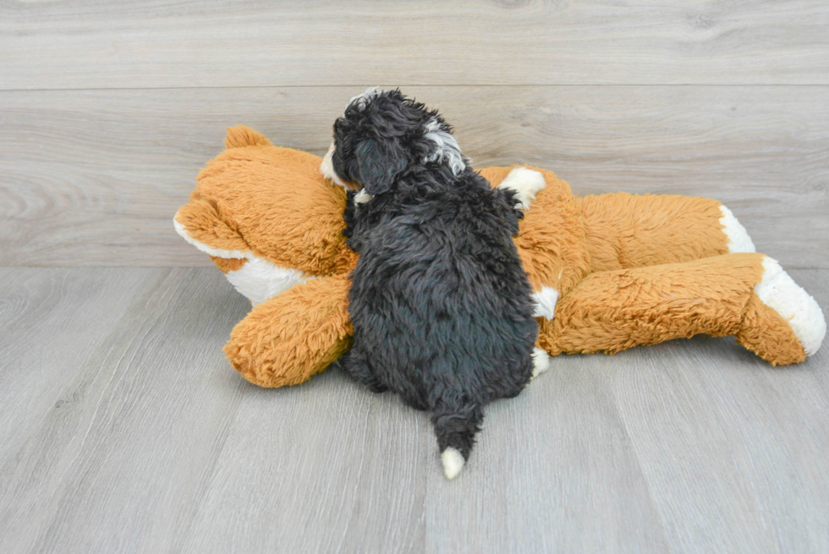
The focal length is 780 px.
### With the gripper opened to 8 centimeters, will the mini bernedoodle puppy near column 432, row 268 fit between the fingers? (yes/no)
No

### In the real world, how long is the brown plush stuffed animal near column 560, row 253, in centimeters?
Approx. 60.1 centimeters

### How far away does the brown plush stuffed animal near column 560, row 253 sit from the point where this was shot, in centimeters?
Approx. 72.7 centimeters

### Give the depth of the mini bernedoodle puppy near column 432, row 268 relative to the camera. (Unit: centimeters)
Approx. 65.1 centimeters

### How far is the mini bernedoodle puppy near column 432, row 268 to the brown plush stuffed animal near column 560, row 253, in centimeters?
Approx. 14.3 centimeters

